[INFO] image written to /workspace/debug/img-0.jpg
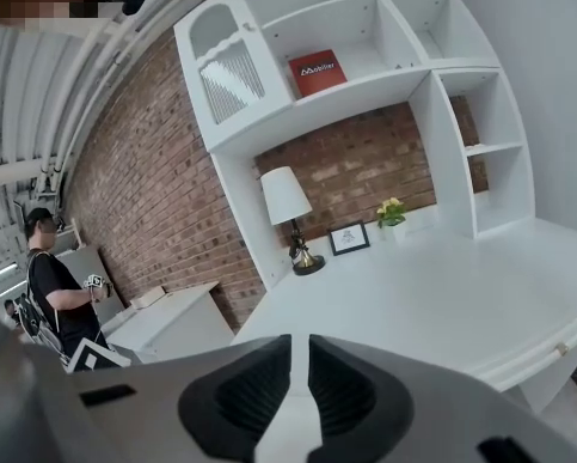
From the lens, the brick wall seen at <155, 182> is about one hundred nine centimetres away.
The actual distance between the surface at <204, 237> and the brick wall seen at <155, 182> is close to fifty-four centimetres.
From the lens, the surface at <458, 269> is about thirty-three centimetres away.
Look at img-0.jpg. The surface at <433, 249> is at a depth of forty-six centimetres.
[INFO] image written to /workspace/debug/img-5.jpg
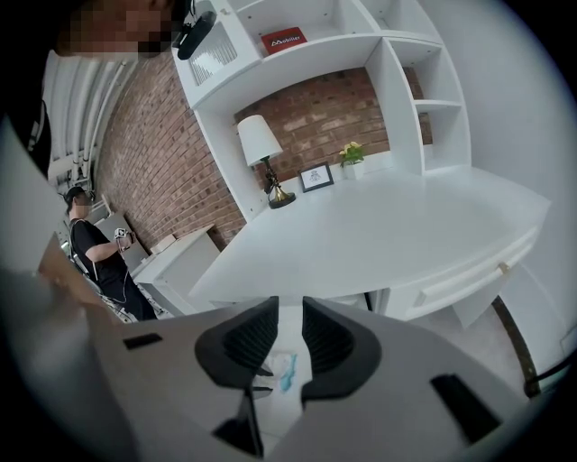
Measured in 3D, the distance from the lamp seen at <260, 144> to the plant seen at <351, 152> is thirty-seven centimetres.
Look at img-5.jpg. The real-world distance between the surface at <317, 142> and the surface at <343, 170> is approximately twenty-one centimetres.
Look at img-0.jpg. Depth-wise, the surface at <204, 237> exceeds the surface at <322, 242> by twenty-nine centimetres.
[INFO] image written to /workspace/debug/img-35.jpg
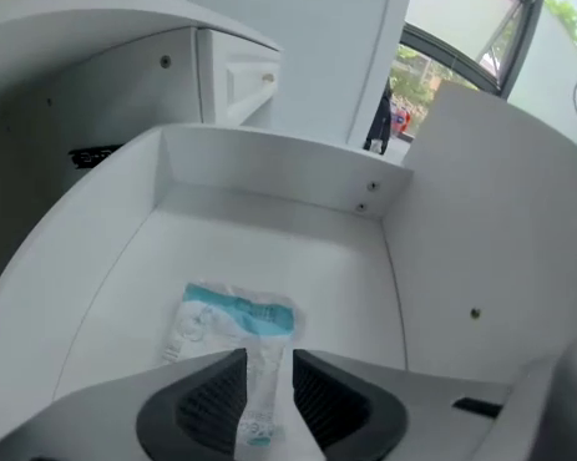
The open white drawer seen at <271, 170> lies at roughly twenty-two centimetres from the camera.
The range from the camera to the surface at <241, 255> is eighteen centimetres.
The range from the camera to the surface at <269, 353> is eleven centimetres.
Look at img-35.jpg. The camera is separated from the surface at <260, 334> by twelve centimetres.
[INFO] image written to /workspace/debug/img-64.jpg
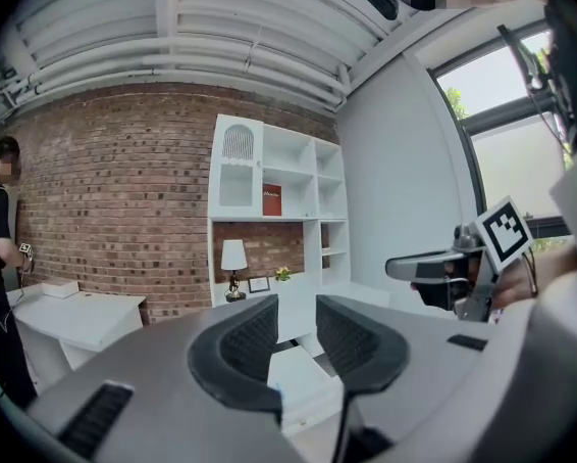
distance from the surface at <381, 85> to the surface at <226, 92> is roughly one hundred fifty-seven centimetres
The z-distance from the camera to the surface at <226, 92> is one hundred thirteen centimetres.
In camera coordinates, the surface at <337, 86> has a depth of one hundred ten centimetres.
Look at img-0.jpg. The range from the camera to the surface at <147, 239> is one hundred twenty-five centimetres.
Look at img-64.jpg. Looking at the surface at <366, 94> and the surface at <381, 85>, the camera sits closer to the surface at <381, 85>.
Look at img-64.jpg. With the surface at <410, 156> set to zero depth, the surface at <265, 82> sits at twenty centimetres.
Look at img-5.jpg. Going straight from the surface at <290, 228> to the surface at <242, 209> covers twenty-seven centimetres.
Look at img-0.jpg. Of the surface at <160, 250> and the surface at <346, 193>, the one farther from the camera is the surface at <160, 250>.
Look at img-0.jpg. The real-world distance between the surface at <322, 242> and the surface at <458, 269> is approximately fifty-two centimetres.
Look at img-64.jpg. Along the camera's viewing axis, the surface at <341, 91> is one hundred seventeen centimetres out.
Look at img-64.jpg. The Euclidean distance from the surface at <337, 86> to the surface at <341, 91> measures nine centimetres.
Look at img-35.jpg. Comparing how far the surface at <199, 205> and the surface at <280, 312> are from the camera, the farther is the surface at <199, 205>.
